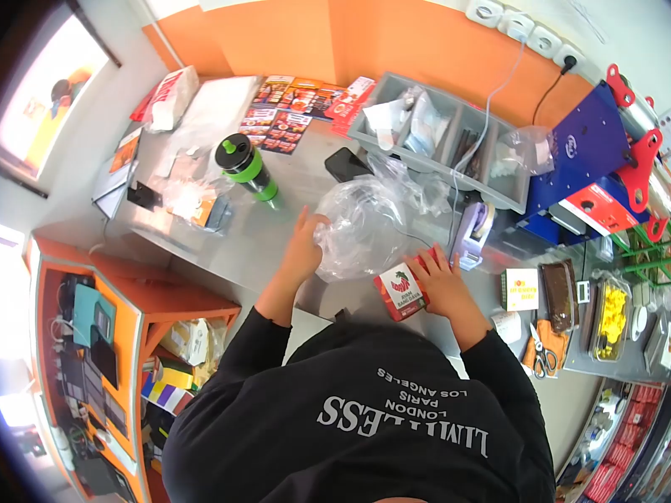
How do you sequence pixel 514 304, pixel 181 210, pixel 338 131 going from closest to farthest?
1. pixel 514 304
2. pixel 181 210
3. pixel 338 131

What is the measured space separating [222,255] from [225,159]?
1386 millimetres

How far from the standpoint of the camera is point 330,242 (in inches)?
23.11

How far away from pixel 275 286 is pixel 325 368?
0.204 m

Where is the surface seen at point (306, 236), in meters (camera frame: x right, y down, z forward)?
(-0.056, -0.028, 0.493)

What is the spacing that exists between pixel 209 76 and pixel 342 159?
2.387 ft

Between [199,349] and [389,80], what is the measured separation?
1398 millimetres

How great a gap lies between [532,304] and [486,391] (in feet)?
1.367

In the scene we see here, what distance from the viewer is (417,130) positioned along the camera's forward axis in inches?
22.71

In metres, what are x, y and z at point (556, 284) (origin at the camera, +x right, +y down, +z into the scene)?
(0.622, 0.094, 0.526)

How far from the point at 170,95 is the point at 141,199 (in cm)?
38.0

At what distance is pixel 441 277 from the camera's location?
494mm

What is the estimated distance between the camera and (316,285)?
0.757 m

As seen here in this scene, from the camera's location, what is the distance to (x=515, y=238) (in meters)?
0.655

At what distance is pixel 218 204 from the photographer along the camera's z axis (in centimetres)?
64.1

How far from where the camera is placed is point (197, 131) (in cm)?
73.3

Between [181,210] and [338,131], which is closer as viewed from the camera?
[181,210]

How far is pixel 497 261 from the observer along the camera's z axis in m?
0.931

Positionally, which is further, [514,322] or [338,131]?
[338,131]

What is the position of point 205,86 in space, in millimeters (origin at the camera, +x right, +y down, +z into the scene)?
(-523, -635, 751)

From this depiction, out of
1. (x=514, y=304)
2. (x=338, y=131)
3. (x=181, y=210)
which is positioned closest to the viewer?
(x=514, y=304)

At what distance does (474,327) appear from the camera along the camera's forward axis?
15.41 inches
